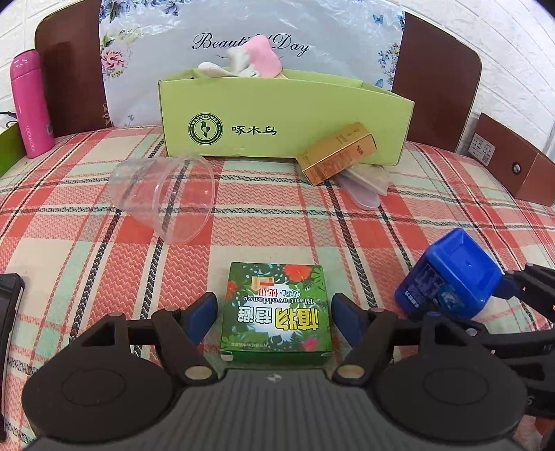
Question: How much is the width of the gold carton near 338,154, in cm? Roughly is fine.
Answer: around 4 cm

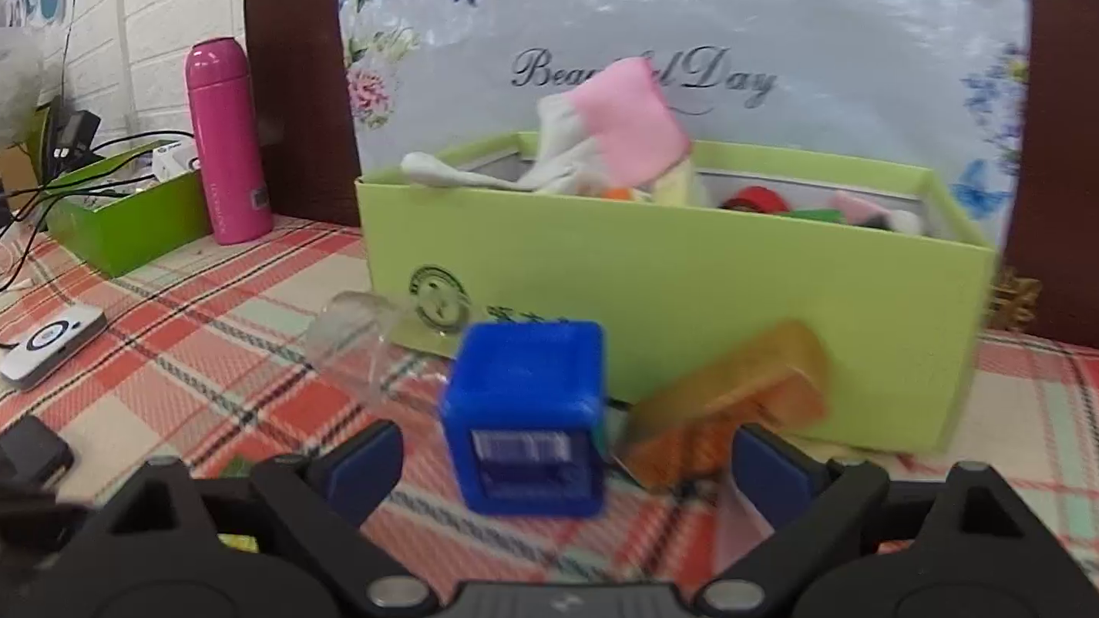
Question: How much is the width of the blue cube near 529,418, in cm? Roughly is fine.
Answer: around 5 cm

